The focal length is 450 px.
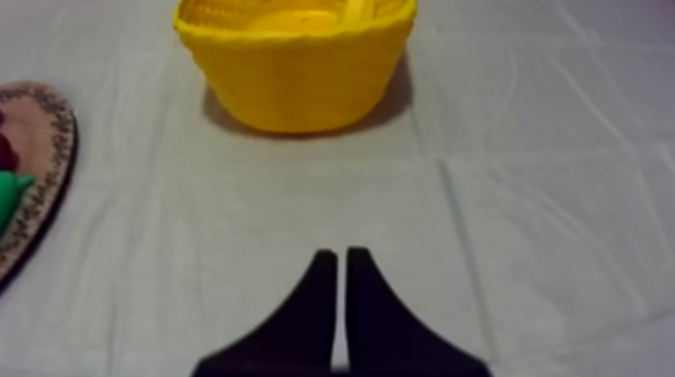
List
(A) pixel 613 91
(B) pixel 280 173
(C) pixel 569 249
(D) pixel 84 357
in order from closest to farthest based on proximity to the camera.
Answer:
(D) pixel 84 357, (C) pixel 569 249, (B) pixel 280 173, (A) pixel 613 91

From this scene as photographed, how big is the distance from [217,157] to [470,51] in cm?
26.7

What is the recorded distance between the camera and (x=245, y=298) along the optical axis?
0.878ft

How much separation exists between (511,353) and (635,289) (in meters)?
0.11

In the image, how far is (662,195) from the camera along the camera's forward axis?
0.31m

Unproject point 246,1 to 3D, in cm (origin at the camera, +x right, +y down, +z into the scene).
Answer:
(-9.3, -18.8, 41.8)

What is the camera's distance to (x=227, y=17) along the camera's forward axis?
0.40 m

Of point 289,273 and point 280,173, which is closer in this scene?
point 289,273

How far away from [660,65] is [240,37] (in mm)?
485

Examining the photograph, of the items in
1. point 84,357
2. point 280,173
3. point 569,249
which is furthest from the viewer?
point 280,173

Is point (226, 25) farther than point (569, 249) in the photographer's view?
Yes

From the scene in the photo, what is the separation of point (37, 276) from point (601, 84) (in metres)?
0.54

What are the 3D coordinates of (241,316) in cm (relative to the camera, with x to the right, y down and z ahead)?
(-5.8, 7.7, 26.0)

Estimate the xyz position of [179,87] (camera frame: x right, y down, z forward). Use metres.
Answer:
(-0.150, -0.095, 0.398)

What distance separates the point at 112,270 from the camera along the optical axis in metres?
0.28

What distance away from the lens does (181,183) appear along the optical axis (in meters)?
0.32

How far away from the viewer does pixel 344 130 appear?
0.36 m

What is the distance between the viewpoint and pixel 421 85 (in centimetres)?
39.0

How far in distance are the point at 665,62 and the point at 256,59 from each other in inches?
19.19

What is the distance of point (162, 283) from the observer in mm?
273

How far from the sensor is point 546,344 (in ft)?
0.79

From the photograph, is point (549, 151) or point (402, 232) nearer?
point (402, 232)
